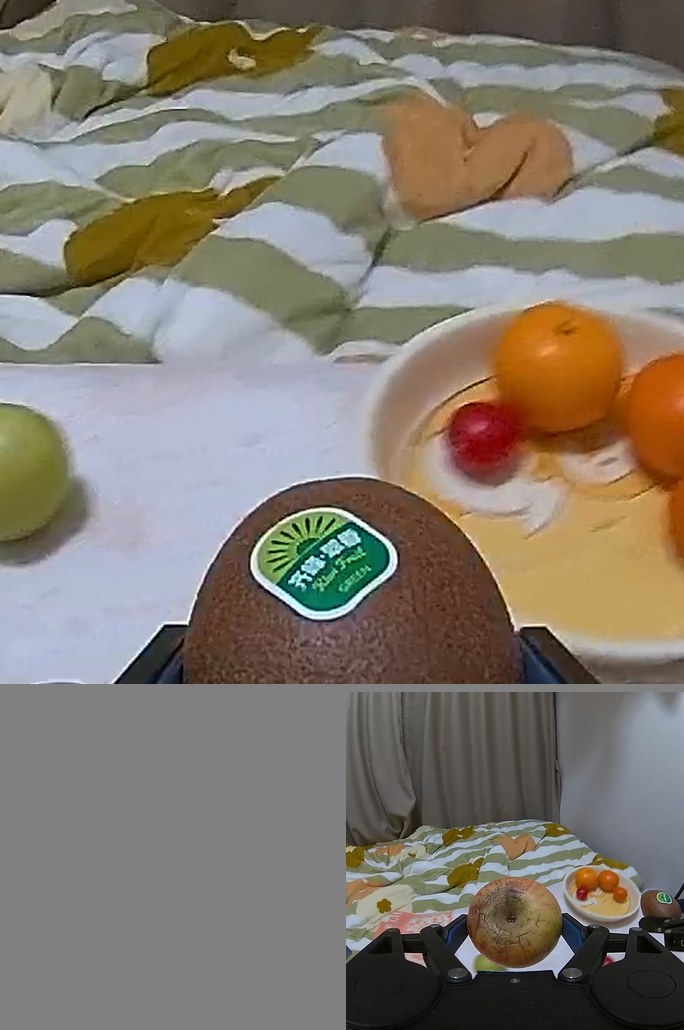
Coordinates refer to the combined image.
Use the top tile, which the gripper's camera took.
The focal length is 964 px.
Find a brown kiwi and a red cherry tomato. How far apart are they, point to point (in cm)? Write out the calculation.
Brown kiwi: pixel (352, 657), depth ≈ 11.4 cm
Red cherry tomato: pixel (484, 433), depth ≈ 38.7 cm
Difference across the image ≈ 5.9 cm
Depth difference = 38.7 − 11.4 = 27.3 cm
Distance = √(difference across the image² + depth difference²) = √(5.9² + 27.3²) = 27.9 cm
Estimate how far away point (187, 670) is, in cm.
12.3
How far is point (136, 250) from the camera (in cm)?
84.2
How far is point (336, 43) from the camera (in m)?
1.201
